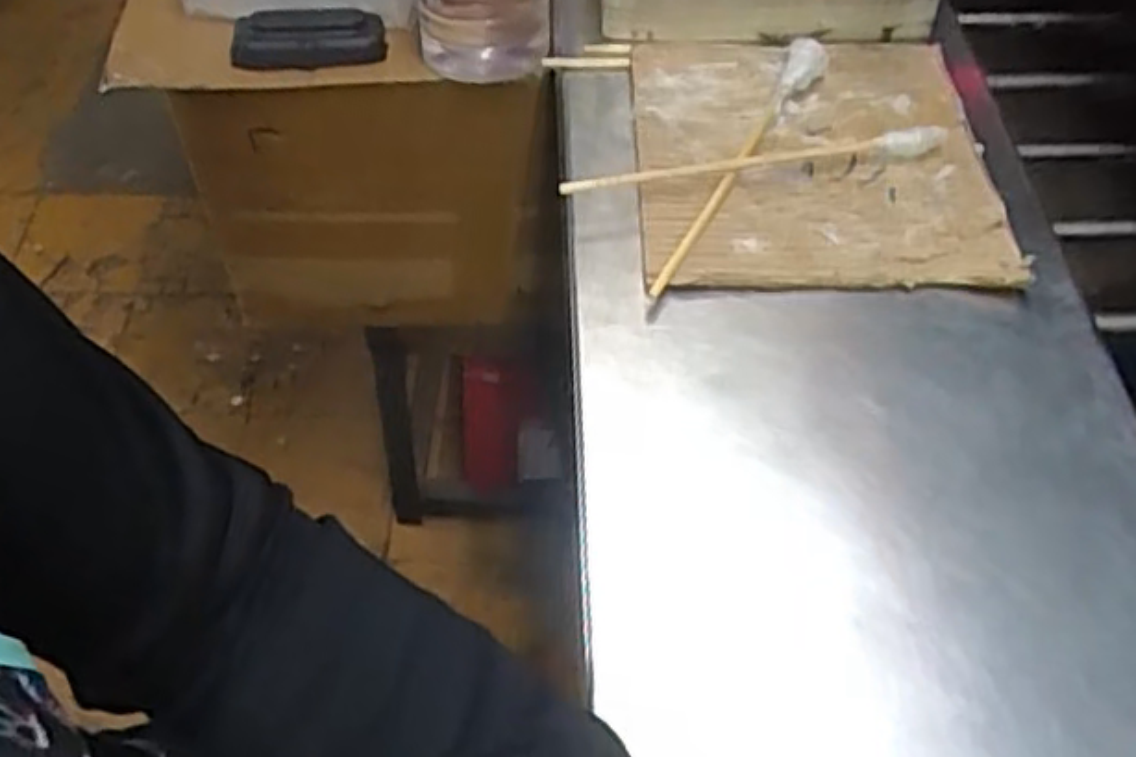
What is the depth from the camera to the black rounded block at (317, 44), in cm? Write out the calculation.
Edges: (230, 42), (385, 38)
Real size across the line of sight ~ 11.0 cm
Size in pixels = sqrt((385 - 230)**2 + (42 - 38)**2) = 155 px
Focal length ~ 1070 px
Distance = focal length * real size / size in pixels = 1070 * 11.0 / 155 = 75.9 cm
